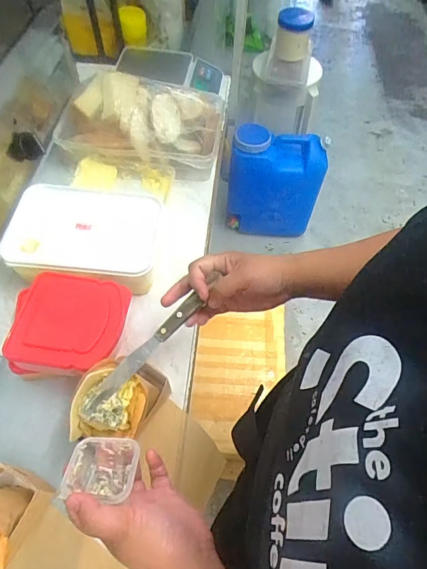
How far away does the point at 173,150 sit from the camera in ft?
2.309

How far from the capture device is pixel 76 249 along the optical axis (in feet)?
1.876

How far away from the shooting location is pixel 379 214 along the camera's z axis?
1.757 meters

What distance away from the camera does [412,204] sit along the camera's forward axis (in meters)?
1.811

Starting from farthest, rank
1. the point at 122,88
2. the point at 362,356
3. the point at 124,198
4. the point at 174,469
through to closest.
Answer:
1. the point at 122,88
2. the point at 124,198
3. the point at 174,469
4. the point at 362,356

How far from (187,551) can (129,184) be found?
1.961 ft

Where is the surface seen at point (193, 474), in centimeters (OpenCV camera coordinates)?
(-2.5, 23.9, 49.5)

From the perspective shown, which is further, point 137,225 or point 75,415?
point 137,225

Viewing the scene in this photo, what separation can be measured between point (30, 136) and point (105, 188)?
0.156 metres

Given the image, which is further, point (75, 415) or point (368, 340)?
point (75, 415)

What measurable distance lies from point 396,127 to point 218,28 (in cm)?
114.0

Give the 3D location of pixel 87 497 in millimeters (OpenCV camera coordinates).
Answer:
(-99, 167, 309)

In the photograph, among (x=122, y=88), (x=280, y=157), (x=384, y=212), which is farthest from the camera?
(x=384, y=212)

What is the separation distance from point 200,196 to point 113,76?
0.830ft

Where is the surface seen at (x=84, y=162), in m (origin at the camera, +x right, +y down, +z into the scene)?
(-0.227, -0.215, 0.694)

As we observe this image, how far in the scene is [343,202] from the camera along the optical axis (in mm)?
1761

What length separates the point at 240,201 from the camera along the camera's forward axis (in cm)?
151.3

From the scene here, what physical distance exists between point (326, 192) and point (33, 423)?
1.569m

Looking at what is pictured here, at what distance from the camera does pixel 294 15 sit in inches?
46.48

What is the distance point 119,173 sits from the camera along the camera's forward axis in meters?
0.717

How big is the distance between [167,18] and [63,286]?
804 mm

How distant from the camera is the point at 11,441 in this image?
481 millimetres

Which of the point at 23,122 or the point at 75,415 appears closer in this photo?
the point at 75,415
